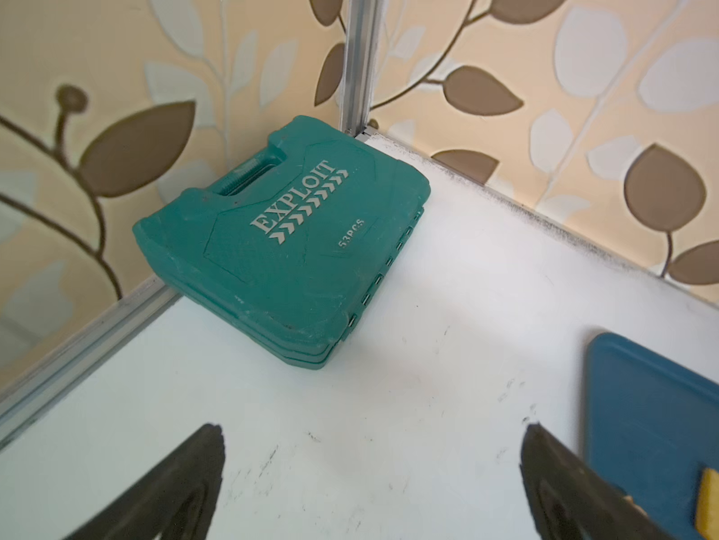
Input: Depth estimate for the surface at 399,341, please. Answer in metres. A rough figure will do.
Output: 0.28
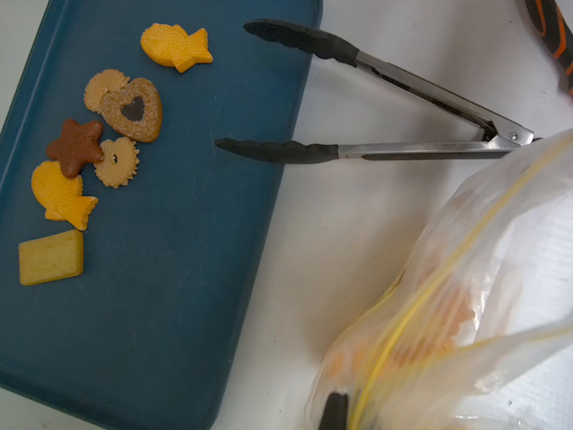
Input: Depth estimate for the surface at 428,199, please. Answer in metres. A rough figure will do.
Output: 0.24
